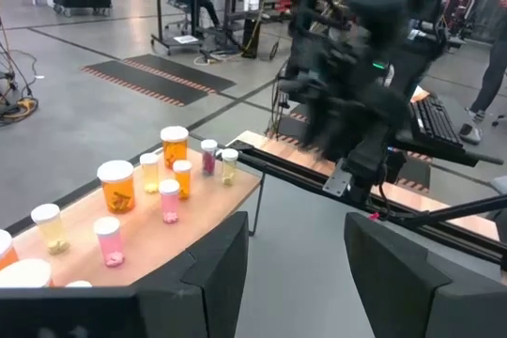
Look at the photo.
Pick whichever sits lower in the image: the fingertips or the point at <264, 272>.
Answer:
the point at <264, 272>
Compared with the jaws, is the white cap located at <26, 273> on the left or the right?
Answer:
left
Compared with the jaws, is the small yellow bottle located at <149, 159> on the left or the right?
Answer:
left
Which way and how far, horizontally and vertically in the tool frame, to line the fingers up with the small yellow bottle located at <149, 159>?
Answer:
left 19.2 centimeters, then down 8.2 centimeters
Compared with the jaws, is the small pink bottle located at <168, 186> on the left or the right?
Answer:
left
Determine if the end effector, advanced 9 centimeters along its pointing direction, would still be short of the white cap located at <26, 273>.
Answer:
yes
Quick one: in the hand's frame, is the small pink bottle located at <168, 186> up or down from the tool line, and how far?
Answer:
down 10.4 centimeters
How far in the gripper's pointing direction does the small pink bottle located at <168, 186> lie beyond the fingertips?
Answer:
28.4 centimeters
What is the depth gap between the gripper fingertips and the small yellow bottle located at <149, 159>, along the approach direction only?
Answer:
33.6 centimeters
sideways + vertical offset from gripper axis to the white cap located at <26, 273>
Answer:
left 23.3 centimeters, then down 12.5 centimeters
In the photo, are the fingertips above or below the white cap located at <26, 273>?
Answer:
above
